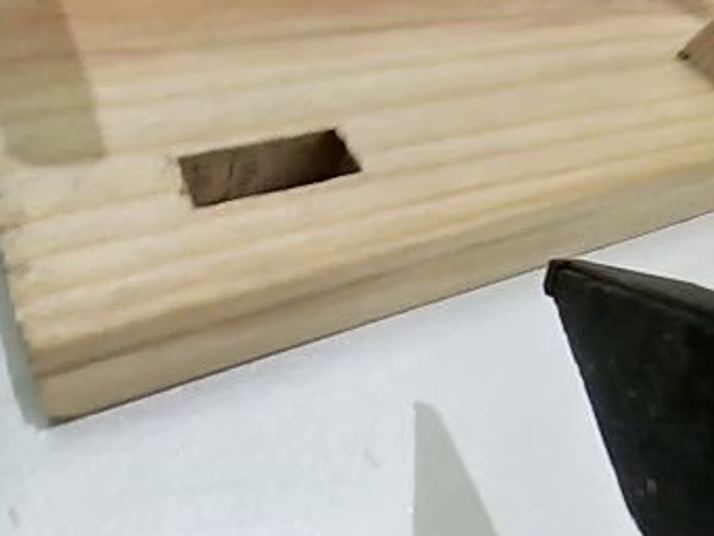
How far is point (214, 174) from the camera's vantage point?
0.403ft

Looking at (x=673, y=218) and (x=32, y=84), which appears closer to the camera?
(x=32, y=84)

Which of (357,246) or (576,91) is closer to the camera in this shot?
(357,246)

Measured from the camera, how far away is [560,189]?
0.461 ft

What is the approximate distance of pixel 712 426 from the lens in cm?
7.4

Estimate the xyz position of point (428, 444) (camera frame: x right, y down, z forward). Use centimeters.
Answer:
(1.3, 3.3, 12.4)

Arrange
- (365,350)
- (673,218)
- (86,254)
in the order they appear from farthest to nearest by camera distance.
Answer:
1. (673,218)
2. (365,350)
3. (86,254)

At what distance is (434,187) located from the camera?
131 mm

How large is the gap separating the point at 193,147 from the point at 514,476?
0.086 m

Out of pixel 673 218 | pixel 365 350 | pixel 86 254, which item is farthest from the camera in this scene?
pixel 673 218

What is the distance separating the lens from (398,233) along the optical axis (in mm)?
121

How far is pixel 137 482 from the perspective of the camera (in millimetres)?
103

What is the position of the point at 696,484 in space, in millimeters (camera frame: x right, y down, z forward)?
(35, 23, 76)

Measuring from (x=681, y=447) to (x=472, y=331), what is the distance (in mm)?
64

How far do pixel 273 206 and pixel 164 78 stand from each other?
0.040 meters

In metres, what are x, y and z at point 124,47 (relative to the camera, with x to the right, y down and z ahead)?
(-0.051, -0.049, 0.131)

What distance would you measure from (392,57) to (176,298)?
85 mm

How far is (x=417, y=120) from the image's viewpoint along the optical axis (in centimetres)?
14.1

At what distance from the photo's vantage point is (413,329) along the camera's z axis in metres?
0.137

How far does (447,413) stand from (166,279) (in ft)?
0.200

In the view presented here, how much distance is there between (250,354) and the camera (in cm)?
12.0

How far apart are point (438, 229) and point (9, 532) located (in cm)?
8.9
